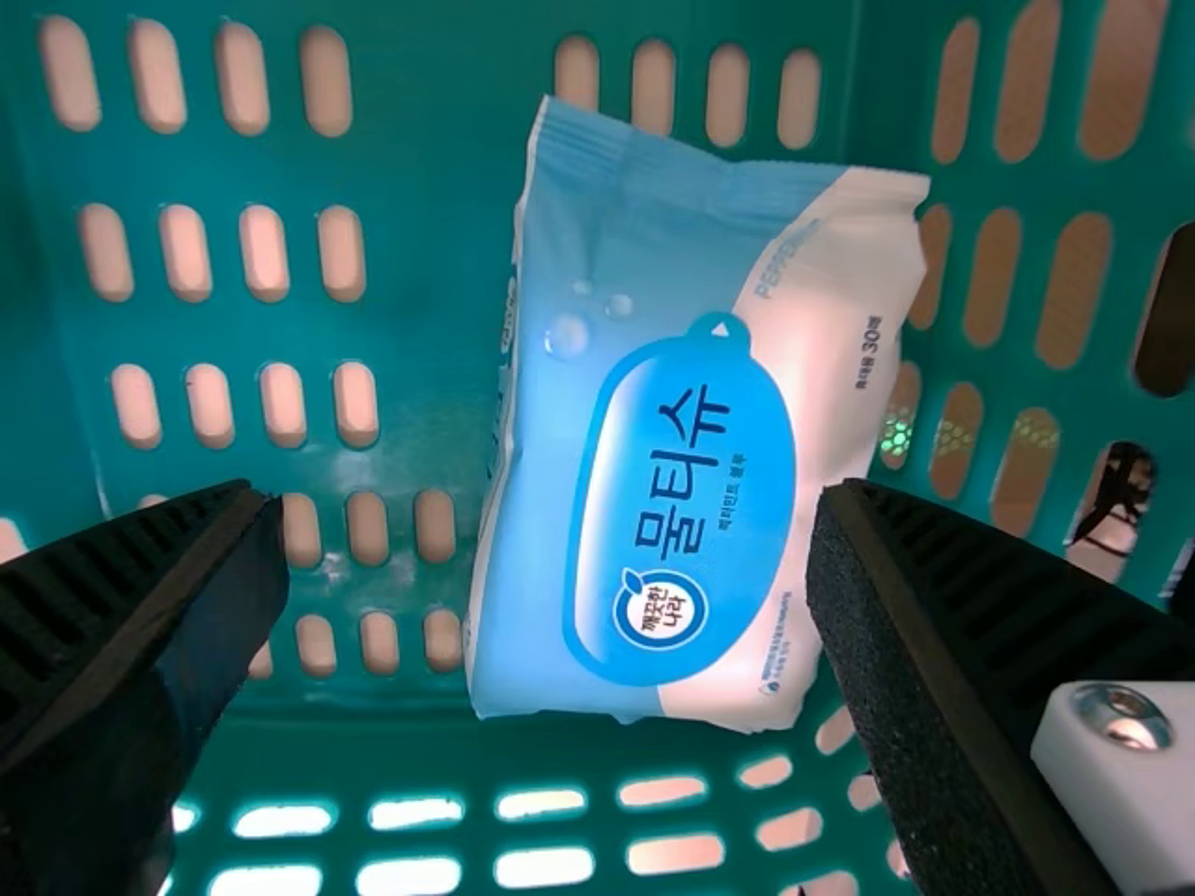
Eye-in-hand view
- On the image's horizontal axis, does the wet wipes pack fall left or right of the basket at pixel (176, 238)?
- right
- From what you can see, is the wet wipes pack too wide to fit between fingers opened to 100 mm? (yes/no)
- no
